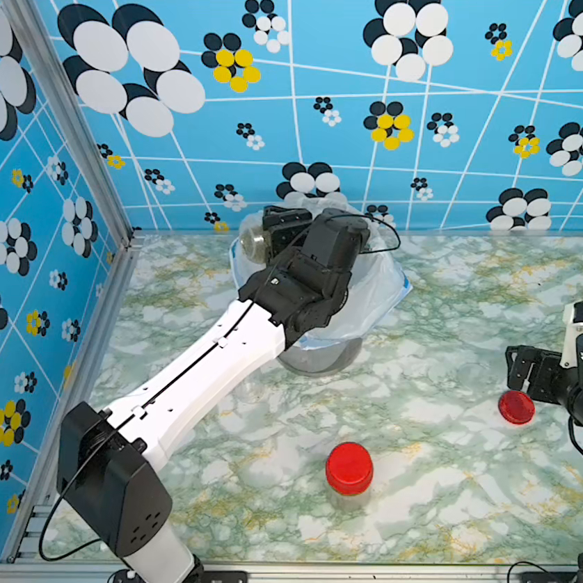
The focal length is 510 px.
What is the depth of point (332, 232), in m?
0.563
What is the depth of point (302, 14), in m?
0.886
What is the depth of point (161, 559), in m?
0.585
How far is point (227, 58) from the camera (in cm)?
94.2
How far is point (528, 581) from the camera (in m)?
0.764
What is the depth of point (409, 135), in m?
1.081
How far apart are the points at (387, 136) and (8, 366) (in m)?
0.812
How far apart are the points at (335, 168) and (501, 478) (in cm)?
70.1
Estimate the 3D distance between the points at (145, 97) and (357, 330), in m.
0.613
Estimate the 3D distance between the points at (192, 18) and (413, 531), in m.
0.934
